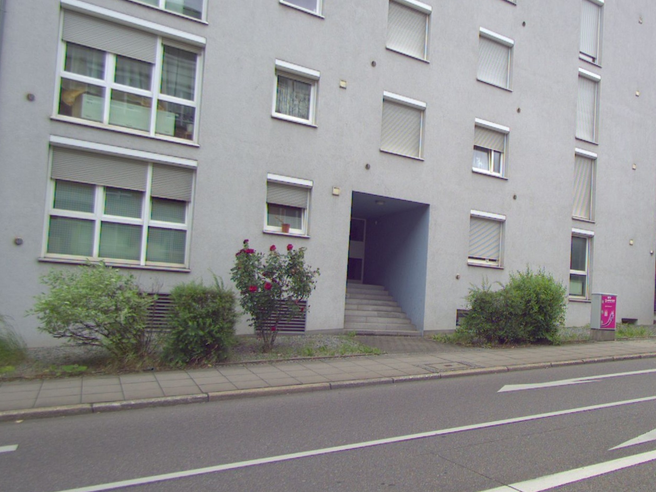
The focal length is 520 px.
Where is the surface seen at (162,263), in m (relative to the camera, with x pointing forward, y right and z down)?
(12.18, -3.64, 0.39)

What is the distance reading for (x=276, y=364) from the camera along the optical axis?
941 centimetres

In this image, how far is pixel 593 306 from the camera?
13682mm

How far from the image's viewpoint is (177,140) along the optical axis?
40.2 ft

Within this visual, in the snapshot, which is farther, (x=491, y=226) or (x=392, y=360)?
(x=491, y=226)

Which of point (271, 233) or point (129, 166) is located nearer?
point (129, 166)

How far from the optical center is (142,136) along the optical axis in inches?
472

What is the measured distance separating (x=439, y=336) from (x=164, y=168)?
775 cm

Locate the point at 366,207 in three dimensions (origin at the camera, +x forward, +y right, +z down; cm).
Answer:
(1686, 129, -119)

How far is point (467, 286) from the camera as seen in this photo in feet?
50.0

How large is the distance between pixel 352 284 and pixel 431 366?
706 centimetres

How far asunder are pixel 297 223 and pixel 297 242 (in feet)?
1.68

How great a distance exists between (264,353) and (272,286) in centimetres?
138

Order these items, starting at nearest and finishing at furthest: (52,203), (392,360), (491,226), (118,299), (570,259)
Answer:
1. (118,299)
2. (392,360)
3. (52,203)
4. (491,226)
5. (570,259)

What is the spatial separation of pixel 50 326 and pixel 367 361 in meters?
5.40

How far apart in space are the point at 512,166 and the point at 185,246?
10198 mm

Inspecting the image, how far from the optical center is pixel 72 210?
37.9 ft

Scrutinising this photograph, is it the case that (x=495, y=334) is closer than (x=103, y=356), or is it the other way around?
(x=103, y=356)

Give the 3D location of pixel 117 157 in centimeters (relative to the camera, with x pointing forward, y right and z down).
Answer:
(1194, -444, -180)

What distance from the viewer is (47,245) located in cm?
1141

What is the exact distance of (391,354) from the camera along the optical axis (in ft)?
34.1

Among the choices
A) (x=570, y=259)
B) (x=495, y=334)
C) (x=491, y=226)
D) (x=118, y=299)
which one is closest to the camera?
(x=118, y=299)

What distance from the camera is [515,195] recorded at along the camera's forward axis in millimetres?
16197
